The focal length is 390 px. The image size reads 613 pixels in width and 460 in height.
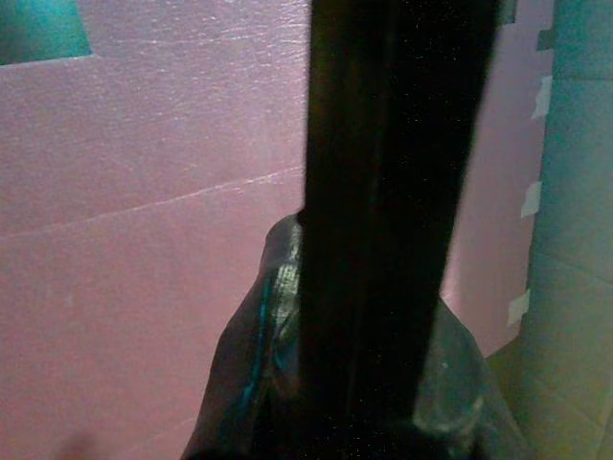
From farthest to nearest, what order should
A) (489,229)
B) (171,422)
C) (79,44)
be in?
(489,229), (171,422), (79,44)

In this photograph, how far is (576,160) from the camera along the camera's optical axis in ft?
1.508

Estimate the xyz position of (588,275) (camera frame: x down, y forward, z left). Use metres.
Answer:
(0.059, 0.494, -0.354)

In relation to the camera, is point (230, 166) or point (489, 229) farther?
point (489, 229)

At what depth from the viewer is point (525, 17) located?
12.29 inches

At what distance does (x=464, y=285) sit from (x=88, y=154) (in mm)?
353

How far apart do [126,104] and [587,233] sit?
0.519 m

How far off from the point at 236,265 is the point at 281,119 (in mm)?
108

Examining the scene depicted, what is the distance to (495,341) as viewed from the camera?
18.51 inches

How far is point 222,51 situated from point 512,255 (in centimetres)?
35.9

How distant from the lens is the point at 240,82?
23.8cm

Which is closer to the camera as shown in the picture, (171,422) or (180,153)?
(180,153)

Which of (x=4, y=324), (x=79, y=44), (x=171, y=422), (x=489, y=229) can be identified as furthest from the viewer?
(x=489, y=229)

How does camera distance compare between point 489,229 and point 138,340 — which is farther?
point 489,229

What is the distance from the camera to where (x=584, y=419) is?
22.65 inches

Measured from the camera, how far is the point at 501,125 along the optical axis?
0.344 m

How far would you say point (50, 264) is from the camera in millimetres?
233

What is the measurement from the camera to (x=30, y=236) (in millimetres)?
223

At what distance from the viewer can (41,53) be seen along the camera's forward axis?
19.5cm

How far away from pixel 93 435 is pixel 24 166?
0.203 meters

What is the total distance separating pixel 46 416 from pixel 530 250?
469 millimetres

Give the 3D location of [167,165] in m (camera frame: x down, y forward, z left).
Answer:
(-0.039, 0.238, 0.087)

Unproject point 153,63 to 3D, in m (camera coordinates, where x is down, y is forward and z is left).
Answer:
(-0.092, 0.216, 0.087)
